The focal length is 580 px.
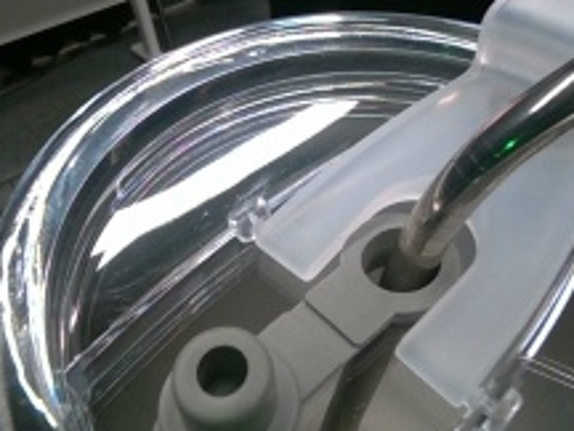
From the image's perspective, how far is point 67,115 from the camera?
201.9cm

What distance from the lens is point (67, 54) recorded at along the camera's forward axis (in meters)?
2.40

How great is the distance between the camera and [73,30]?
94.21 inches

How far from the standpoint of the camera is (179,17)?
2565 mm
